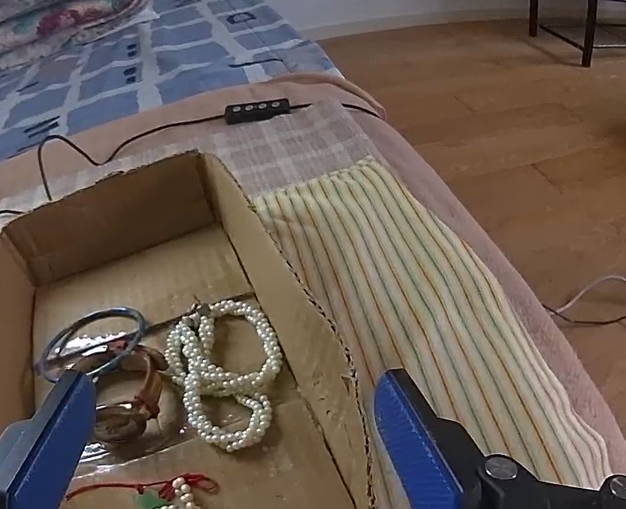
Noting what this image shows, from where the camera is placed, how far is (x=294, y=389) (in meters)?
0.234

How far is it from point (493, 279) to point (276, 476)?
17.3 centimetres

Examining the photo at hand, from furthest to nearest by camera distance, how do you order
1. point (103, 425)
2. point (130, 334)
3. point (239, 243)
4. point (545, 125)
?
point (545, 125), point (239, 243), point (130, 334), point (103, 425)

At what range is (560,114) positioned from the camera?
108.0cm

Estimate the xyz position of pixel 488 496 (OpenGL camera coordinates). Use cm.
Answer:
(3.4, -4.4, -7.3)

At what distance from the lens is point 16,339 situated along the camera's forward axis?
248mm

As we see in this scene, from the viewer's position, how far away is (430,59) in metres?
1.375

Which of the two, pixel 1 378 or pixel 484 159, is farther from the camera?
pixel 484 159

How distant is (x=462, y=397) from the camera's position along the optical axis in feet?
0.742

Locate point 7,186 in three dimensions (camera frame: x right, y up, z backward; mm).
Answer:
(-342, 79, -438)

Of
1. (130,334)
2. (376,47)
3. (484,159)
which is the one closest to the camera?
(130,334)

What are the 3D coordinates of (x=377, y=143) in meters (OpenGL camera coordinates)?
(0.063, 0.105, -0.430)

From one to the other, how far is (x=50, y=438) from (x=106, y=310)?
0.215m

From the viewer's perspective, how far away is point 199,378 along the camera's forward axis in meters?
0.228

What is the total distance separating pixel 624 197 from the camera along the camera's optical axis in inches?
32.55

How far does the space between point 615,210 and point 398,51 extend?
0.926m

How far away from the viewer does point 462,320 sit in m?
0.258

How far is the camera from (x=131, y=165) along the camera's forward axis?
430mm

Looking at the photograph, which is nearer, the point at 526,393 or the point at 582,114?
the point at 526,393

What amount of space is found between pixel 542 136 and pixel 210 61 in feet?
2.616

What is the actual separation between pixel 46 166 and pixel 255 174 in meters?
0.259

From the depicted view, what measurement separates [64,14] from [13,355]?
0.975m

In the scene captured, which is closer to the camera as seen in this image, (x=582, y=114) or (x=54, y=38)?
(x=54, y=38)
